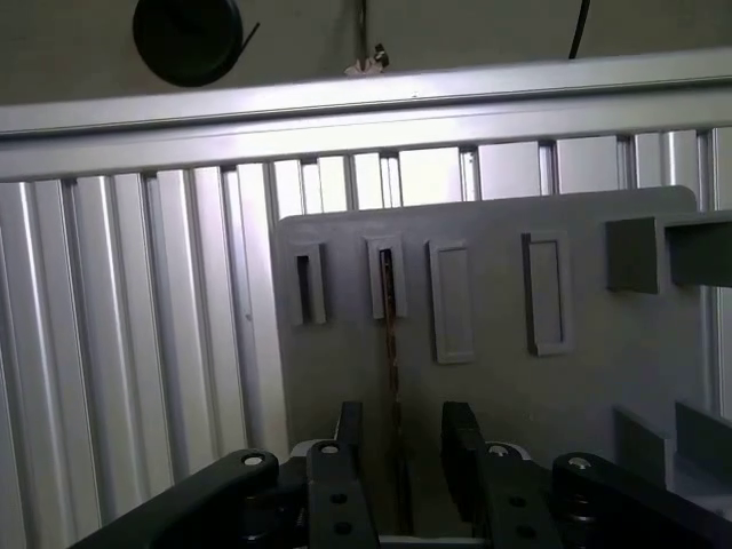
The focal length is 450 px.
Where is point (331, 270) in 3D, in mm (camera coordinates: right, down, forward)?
(-17, -4, 217)

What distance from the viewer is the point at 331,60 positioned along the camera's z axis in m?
0.992

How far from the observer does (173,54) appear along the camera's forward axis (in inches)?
38.35

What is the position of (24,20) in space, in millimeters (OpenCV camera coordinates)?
(-764, -579, 1001)

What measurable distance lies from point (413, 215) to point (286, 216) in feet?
0.200

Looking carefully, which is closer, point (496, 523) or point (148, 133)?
point (496, 523)

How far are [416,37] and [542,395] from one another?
3.176 ft

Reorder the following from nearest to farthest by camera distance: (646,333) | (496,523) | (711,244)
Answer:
(496,523), (711,244), (646,333)

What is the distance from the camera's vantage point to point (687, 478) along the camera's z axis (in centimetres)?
20.5

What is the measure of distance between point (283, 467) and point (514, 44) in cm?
109.6

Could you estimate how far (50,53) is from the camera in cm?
100.4

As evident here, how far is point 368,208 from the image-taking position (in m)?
0.223

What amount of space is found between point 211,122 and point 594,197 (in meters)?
0.191

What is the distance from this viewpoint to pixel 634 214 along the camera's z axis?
0.217 m

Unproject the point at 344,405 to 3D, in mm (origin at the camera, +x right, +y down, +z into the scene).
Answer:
(-7, 41, 147)

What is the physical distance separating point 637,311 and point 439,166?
0.396 feet

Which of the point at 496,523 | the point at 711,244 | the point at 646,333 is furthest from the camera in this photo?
the point at 646,333

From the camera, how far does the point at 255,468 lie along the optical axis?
3.99 inches

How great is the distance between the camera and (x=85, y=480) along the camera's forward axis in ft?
0.755

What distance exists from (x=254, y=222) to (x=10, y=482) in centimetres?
18.3

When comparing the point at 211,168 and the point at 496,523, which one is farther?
the point at 211,168

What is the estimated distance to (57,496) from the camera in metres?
0.230
